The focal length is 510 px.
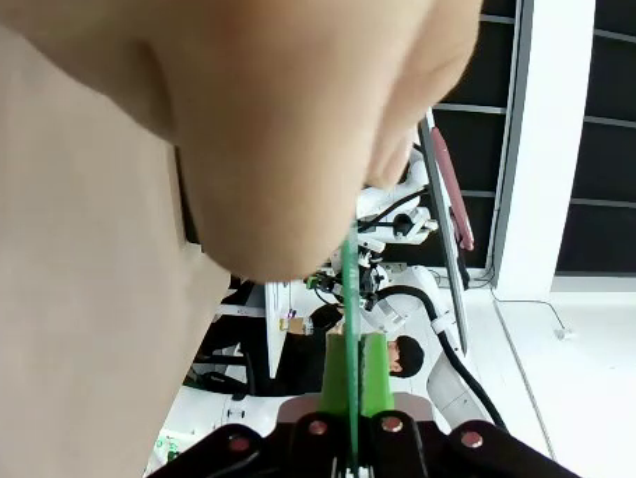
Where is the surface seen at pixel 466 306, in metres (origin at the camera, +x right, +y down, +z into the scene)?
(1.512, 0.703, 5.017)

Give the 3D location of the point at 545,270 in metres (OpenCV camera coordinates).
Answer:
(2.410, 0.346, 5.000)

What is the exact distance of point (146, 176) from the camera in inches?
23.17

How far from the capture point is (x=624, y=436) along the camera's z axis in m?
3.295

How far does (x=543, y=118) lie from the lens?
169.67 inches

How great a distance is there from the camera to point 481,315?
488.5 centimetres

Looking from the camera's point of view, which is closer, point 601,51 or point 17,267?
point 17,267

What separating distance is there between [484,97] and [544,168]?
908 mm

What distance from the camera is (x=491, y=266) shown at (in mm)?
5226

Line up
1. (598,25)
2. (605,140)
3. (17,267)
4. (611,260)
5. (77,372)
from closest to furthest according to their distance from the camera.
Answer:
1. (17,267)
2. (77,372)
3. (598,25)
4. (605,140)
5. (611,260)

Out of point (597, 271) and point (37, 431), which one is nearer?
point (37, 431)

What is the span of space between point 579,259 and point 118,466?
5.615 m

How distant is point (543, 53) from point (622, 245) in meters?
2.480

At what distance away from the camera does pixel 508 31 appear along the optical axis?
4.220 m

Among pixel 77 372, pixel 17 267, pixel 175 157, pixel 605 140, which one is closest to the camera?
pixel 17 267

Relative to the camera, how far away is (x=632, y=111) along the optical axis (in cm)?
436.0

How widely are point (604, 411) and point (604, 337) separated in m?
1.069

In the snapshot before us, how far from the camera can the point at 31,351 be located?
1.175 ft

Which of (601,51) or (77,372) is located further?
(601,51)

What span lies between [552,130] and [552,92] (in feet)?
1.212

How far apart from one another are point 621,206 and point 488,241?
1.569m

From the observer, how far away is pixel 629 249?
504.0cm

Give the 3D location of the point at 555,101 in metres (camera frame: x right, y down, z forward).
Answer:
(2.194, -1.281, 4.227)
